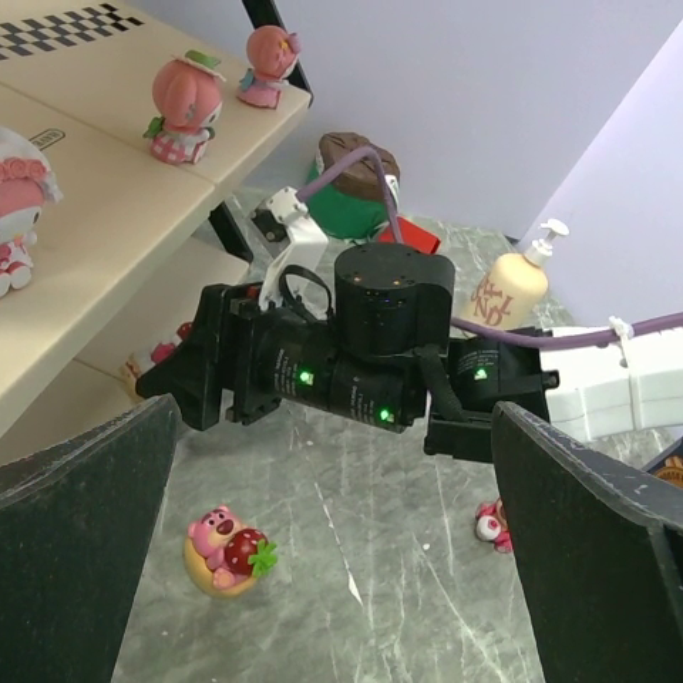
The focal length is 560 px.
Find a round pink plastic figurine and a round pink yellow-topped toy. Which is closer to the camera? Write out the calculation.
Round pink plastic figurine: pixel (272, 49), depth: about 41.9 cm
Round pink yellow-topped toy: pixel (228, 554), depth: about 38.0 cm
Depths: 38.0 < 41.9
Closer to the camera: round pink yellow-topped toy
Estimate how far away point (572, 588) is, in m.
0.093
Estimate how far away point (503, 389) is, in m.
0.328
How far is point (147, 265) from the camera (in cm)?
27.2
